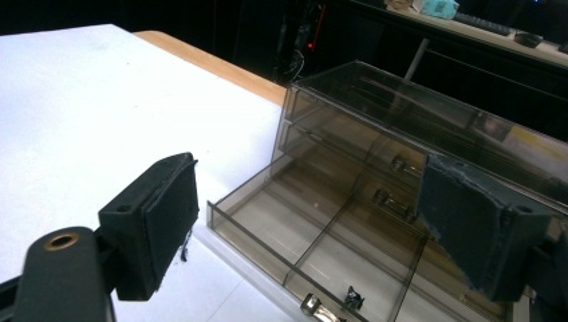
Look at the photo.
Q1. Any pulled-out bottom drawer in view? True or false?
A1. True

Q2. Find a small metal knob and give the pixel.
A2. (315,306)

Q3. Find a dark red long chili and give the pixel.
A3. Not in the image

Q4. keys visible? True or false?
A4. False

